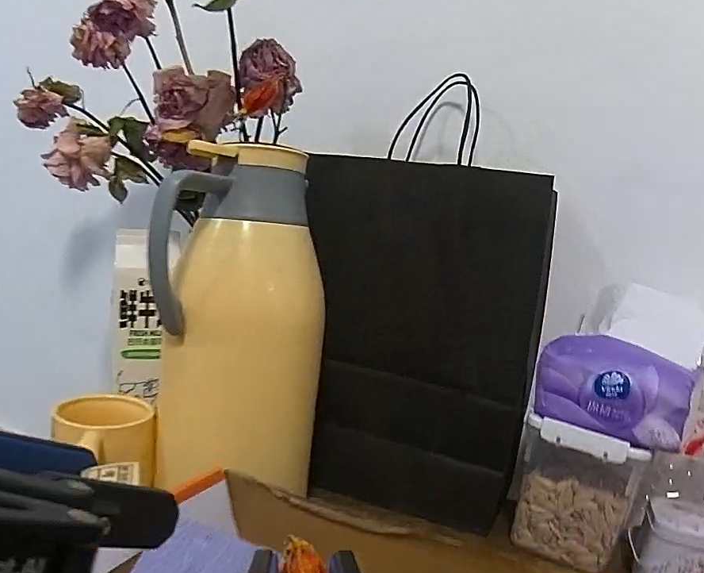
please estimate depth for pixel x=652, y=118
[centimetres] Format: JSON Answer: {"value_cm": 54.6}
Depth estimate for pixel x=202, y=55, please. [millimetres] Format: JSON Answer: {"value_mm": 753}
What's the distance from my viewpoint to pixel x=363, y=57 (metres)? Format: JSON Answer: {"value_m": 0.667}
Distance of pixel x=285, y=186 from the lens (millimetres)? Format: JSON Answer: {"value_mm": 474}
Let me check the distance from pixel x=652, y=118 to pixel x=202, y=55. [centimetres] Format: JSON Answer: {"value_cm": 56.2}
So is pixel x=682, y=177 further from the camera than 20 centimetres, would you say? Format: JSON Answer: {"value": true}
